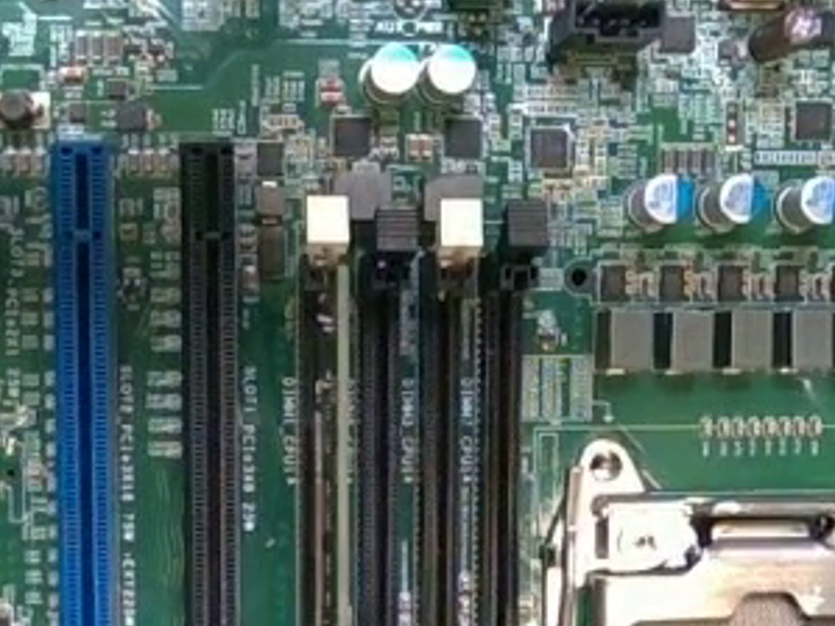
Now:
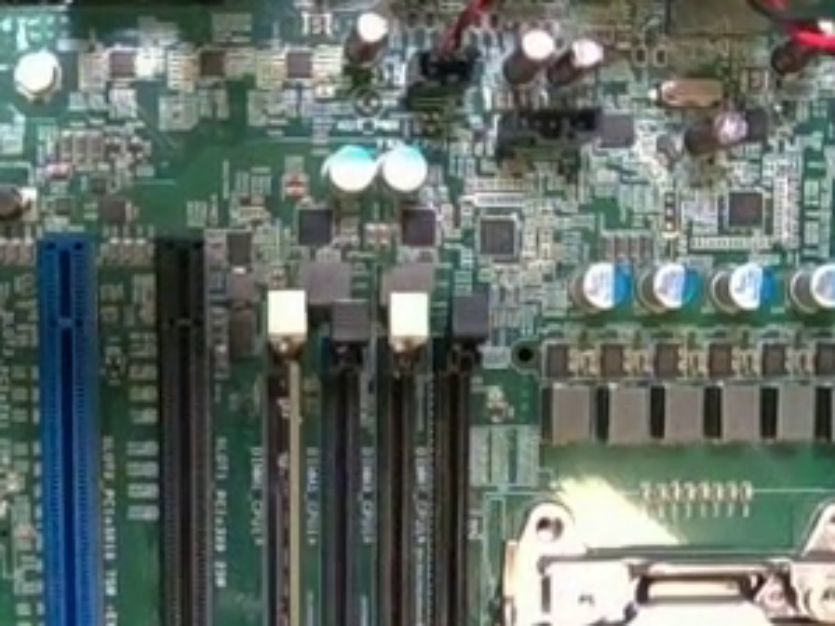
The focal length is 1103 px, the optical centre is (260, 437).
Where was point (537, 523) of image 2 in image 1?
[591, 461]
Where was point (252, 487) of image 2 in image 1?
[284, 421]
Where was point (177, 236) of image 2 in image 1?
[204, 141]
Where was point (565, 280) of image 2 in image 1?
[622, 196]
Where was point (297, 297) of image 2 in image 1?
[339, 204]
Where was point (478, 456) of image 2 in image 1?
[529, 388]
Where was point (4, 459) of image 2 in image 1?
[12, 391]
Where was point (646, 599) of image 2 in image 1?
[709, 542]
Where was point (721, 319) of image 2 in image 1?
[788, 240]
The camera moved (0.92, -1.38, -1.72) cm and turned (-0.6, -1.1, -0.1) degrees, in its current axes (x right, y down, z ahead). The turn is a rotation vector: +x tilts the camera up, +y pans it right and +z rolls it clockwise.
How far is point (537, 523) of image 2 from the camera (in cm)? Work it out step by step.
Match in image 1: (591, 461)
Lens distortion: small
With the camera's turn undone = (591, 461) rotated by (0.6, 1.1, 0.1) degrees = (614, 450)
Disparity in x = 614 - 537 = 77 px
Pixels from centre = 614 - 260 = 354 px
Depth = (focal length * move right - pixels from centre * move ahead) / disparity = (1103 * 0.92 - 354 * (-1.72)) / 77 = (1014.76 - (-608.88)) / 77 = 1623.64 / 77 = 21.1 cm
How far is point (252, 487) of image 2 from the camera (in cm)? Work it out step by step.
Match in image 1: (284, 421)
Lens distortion: small
With the camera's turn undone = (284, 421) rotated by (0.6, 1.1, 0.1) degrees = (305, 409)
Disparity in y = 409 - 487 = -78 px
Pixels from centre = 409 - 437 = -28 px
Depth = (focal length * move down - pixels from centre * move ahead) / disparity = (1103 * (-1.38) - (-28) * (-1.72)) / (-78) = (-1522.14 - 48.16) / (-78) = -1570.3 / (-78) = 20.1 cm
